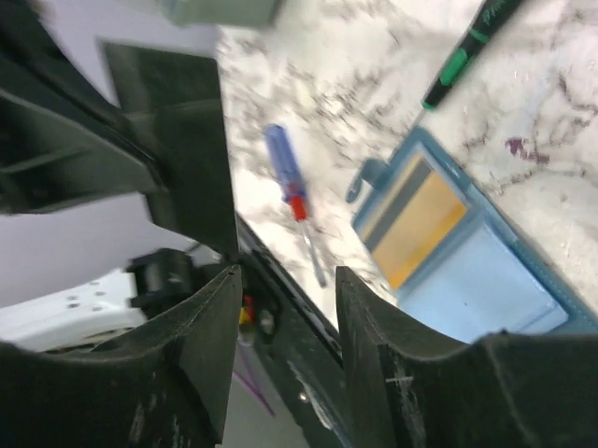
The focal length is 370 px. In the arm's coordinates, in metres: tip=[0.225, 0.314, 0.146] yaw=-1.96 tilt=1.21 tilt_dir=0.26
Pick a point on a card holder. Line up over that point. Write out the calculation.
Card holder: at (460, 271)
Where the gripper would land: (471, 254)
Offset right in the picture: about -0.008 m
Offset up in the picture: about -0.011 m
Picture right, in the arm's axes = (cos(yaw), sin(yaw)) = (cos(-1.96), sin(-1.96)) = (-0.379, -0.925)
Picture up, in the arm's axes = (-sin(yaw), cos(yaw)) = (0.925, -0.379)
Move = offset right * picture right + offset up * picture up = -0.008 * (-0.379, -0.925) + (-0.011) * (0.925, -0.379) = (-0.007, 0.012) m
Goal = tip + move = (0.225, 0.314) + (-0.007, 0.012) = (0.218, 0.326) m
Distance to move = sqrt((-0.007)^2 + 0.012^2) = 0.014 m
Lined up before the move (within 0.02 m)? 0.014 < 0.02, so yes
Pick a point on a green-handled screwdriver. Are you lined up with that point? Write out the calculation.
Green-handled screwdriver: at (476, 41)
Where the gripper would land: (471, 254)
Offset right in the picture: about 0.007 m
Offset up in the picture: about 0.120 m
Picture right, in the arm's axes = (cos(yaw), sin(yaw)) = (cos(-1.96), sin(-1.96)) = (-0.379, -0.925)
Picture up, in the arm's axes = (-sin(yaw), cos(yaw)) = (0.925, -0.379)
Move = offset right * picture right + offset up * picture up = 0.007 * (-0.379, -0.925) + 0.120 * (0.925, -0.379) = (0.108, -0.052) m
Goal = tip + move = (0.225, 0.314) + (0.108, -0.052) = (0.333, 0.262) m
Distance to move = sqrt(0.108^2 + (-0.052)^2) = 0.120 m
Lined up (within 0.02 m)? 0.120 >= 0.02, so no
